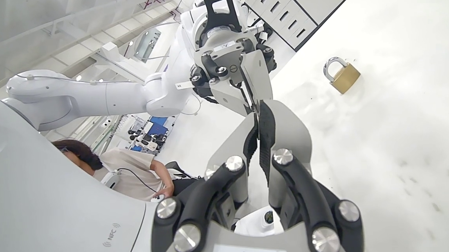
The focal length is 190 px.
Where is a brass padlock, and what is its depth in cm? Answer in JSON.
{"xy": [347, 75], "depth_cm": 30.2}
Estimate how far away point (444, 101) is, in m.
0.18
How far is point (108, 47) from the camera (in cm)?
408.7
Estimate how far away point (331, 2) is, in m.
1.61
